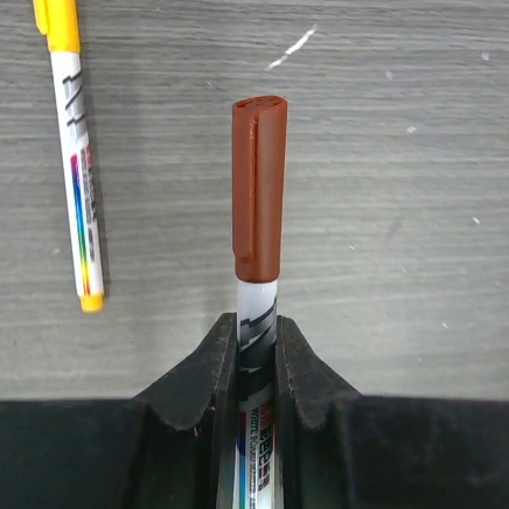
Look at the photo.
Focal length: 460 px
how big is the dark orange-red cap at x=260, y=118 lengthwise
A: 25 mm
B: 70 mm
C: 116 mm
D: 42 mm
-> D
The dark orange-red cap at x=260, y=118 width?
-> 11 mm
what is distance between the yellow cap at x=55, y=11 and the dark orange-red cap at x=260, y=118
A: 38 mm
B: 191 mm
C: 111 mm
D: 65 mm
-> C
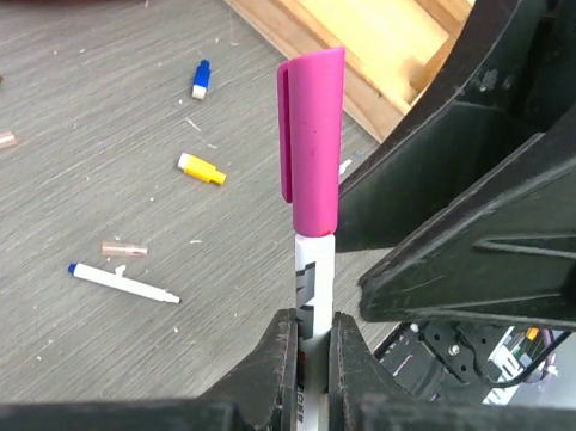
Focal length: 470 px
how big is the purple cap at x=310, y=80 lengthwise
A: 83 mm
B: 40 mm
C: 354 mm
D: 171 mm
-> B
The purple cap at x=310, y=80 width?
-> 13 mm
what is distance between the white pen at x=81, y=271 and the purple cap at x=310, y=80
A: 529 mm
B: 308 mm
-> B
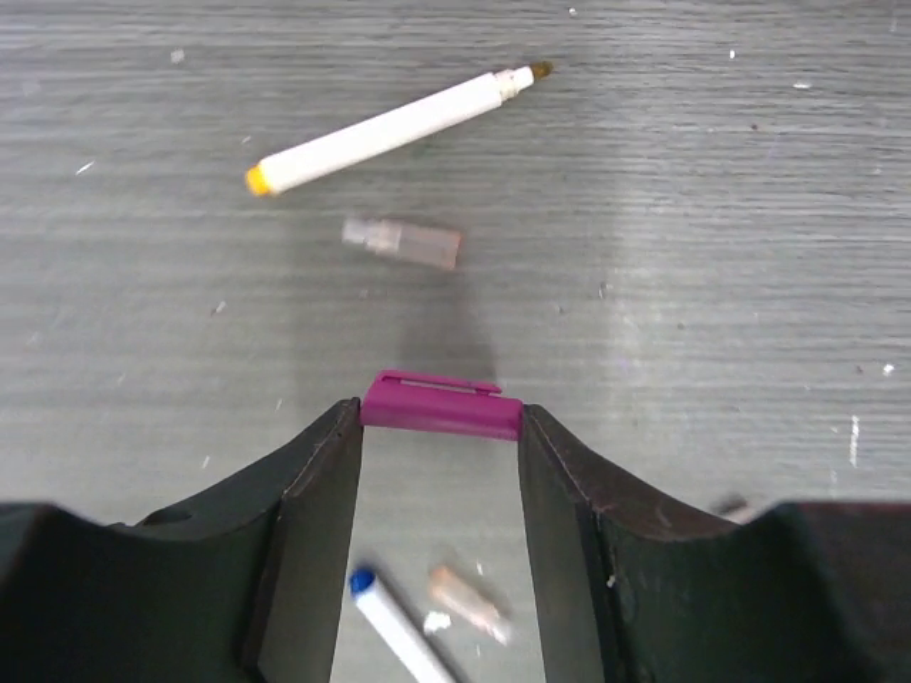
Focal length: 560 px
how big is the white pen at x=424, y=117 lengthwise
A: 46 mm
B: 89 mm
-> B
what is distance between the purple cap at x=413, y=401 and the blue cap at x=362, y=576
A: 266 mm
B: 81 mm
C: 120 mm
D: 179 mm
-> B
